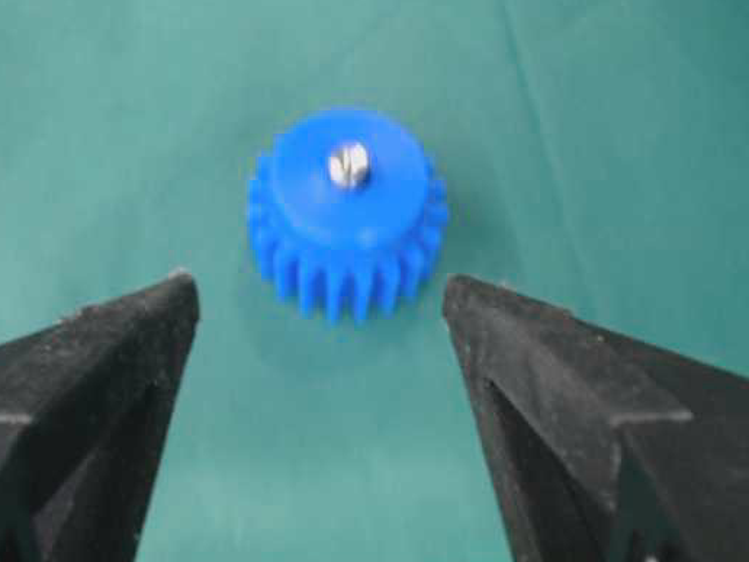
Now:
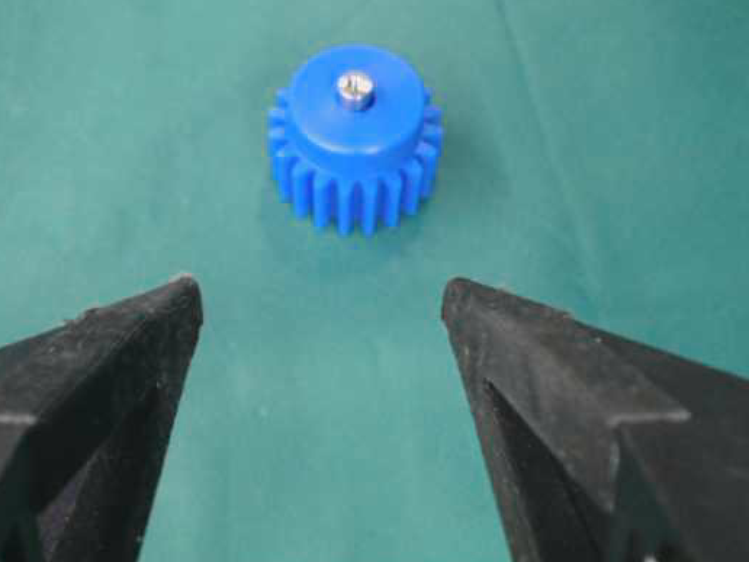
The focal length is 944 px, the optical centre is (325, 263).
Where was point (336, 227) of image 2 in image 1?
[323, 312]
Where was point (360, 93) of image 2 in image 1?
[354, 168]
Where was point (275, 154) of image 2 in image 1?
[254, 231]
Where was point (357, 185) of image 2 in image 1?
[349, 269]
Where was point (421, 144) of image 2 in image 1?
[423, 225]
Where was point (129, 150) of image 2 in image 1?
[86, 216]
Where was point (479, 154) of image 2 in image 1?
[487, 225]
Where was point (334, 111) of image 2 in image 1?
[324, 188]
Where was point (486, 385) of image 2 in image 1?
on the gripper
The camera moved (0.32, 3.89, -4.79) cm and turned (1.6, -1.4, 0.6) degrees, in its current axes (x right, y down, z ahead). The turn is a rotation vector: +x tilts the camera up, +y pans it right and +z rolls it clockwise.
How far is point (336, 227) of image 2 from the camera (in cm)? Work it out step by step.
In image 1: (323, 312)
Lens distortion: small
Corrected for the turn = (323, 312) rotated by (-1.6, 1.4, -0.6) degrees = (347, 338)
Disparity in y = 338 - 227 = 111 px
Pixels from centre = 338 - 263 = 75 px
Depth = (focal length * move down - pixels from centre * move ahead) / disparity = (944 * 3.89 - 75 * (-4.79)) / 111 = (3672.16 - (-359.25)) / 111 = 4031.41 / 111 = 36.3 cm
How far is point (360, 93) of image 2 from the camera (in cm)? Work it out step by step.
In image 1: (354, 168)
Lens distortion: small
Corrected for the turn = (354, 168) rotated by (-1.6, 1.4, -0.6) degrees = (376, 194)
Disparity in y = 194 - 93 = 101 px
Pixels from centre = 194 - 263 = -69 px
Depth = (focal length * move down - pixels from centre * move ahead) / disparity = (944 * 3.89 - (-69) * (-4.79)) / 101 = (3672.16 - 330.51) / 101 = 3341.65 / 101 = 33.1 cm
